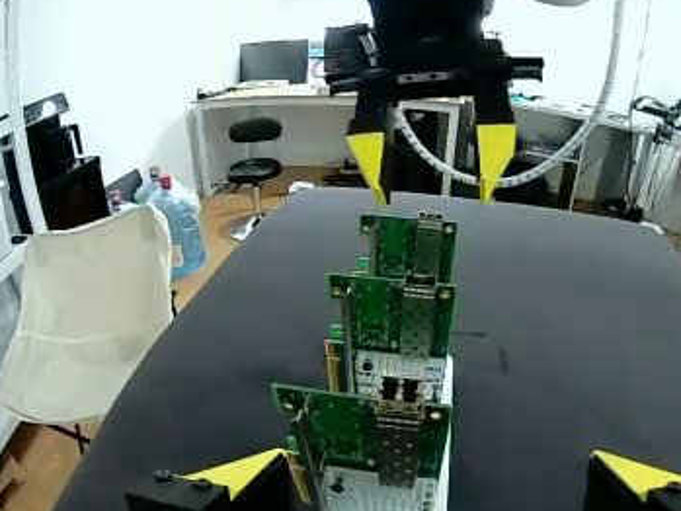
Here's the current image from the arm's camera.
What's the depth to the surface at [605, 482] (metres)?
0.072 m
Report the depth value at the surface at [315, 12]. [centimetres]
277.5 cm
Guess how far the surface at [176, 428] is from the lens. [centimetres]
30.2 cm
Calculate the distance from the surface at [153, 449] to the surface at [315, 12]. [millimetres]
3205 mm
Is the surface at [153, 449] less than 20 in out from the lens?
yes
